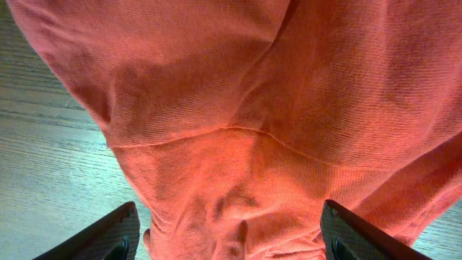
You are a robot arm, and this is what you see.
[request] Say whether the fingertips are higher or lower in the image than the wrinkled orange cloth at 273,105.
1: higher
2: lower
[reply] 2
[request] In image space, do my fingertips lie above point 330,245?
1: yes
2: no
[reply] 1
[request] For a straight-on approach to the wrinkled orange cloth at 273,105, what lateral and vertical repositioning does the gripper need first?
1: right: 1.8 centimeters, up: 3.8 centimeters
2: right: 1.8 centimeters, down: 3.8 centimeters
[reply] 1
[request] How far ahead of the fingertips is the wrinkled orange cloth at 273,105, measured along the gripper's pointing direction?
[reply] 2.4 centimeters
